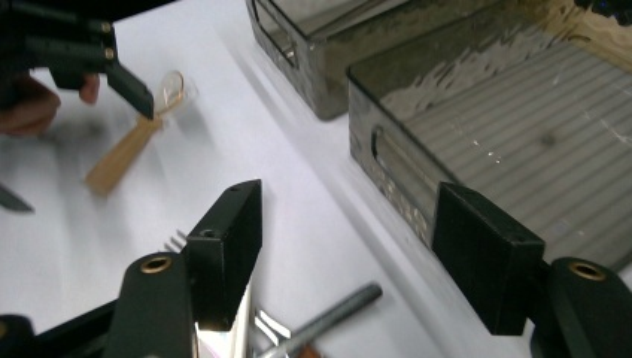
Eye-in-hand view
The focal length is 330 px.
What's the depth to the spot at 154,273? Report lengths in centimetres.
roughly 6.3 cm
What's the distance between the spot at 46,160 and the spot at 540,124? Report lengths in centimetres.
roughly 40.7 cm
Camera distance of the spot at 94,60? Report lengths in centimetres.
roughly 21.6 cm
What's the front-to-back distance from the spot at 444,324 to the spot at 540,124, relative to the camera? Report lengths in centimetres.
roughly 7.0 cm
Between the spot at 283,179 and the spot at 444,324, what's the distance? Report lengths in centimetres.
roughly 14.0 cm
